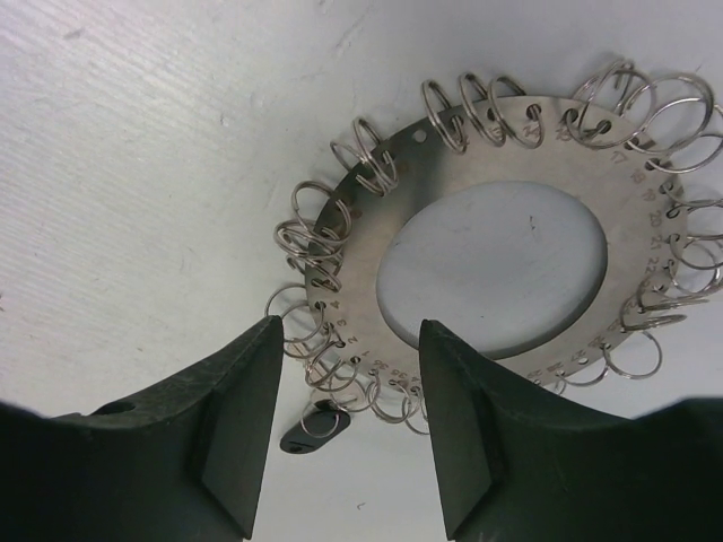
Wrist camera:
closest between the spot at column 336, row 396 and the spot at column 409, row 75: the spot at column 409, row 75
distance camera to the spot at column 310, row 244: 0.158 m
the spot at column 49, row 335 observed depth: 0.185 m
lens-to-spot at column 156, row 474 distance: 0.056 m
